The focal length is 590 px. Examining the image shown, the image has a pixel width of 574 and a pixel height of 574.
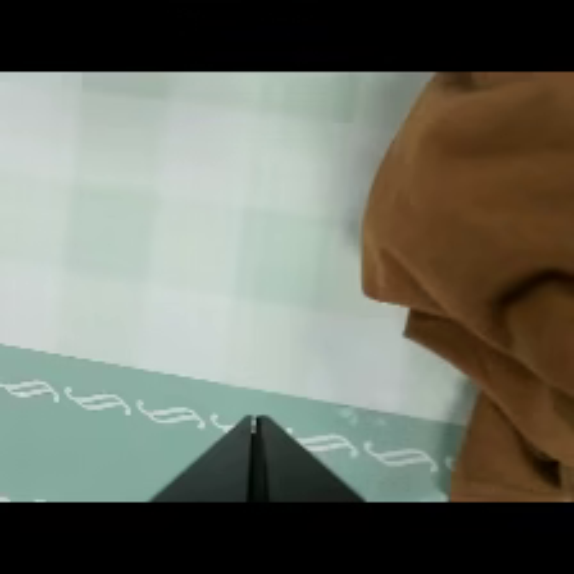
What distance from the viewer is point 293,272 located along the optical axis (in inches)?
10.26

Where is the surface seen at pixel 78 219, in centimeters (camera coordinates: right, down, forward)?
(-7.8, -4.6, 26.9)

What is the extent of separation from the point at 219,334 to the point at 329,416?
0.203 feet

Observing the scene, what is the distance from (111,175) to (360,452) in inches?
6.60

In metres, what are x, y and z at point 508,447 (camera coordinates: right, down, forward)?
(0.109, 0.054, 0.248)

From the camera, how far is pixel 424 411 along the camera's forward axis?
26.0 cm

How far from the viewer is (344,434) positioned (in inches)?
10.40

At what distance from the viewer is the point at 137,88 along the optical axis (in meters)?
0.259

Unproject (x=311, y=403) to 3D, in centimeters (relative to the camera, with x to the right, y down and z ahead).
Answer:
(2.8, 3.8, 26.5)

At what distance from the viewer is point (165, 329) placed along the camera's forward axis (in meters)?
0.270

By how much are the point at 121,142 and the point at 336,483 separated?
18.7 cm

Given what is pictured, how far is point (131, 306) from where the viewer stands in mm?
270

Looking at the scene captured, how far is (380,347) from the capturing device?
0.850 feet

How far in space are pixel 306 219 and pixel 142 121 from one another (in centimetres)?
8.5

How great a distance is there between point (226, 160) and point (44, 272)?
0.326ft

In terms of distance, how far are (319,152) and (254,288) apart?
0.065 meters

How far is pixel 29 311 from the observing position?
0.277 meters

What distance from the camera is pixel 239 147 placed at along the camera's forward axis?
0.842ft
